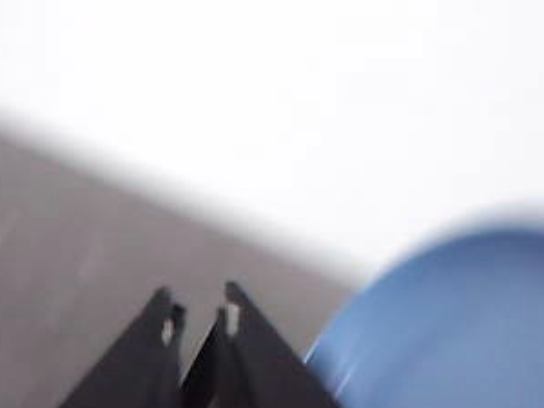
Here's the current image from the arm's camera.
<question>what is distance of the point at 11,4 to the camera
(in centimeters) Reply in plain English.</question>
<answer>The camera is separated from the point at 11,4 by 69 centimeters.</answer>
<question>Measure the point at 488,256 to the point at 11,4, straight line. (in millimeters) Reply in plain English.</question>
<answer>The point at 488,256 and the point at 11,4 are 462 millimeters apart.</answer>
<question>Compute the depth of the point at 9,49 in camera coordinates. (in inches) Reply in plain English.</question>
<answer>The point at 9,49 lies at roughly 28 inches from the camera.</answer>
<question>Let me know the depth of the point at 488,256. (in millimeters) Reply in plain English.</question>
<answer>Seen from the camera, the point at 488,256 lies at a depth of 445 millimeters.</answer>
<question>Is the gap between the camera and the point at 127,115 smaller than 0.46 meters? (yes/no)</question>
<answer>no</answer>
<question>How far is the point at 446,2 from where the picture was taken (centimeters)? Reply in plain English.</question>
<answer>Along the camera's viewing axis, the point at 446,2 is 69 centimeters out.</answer>
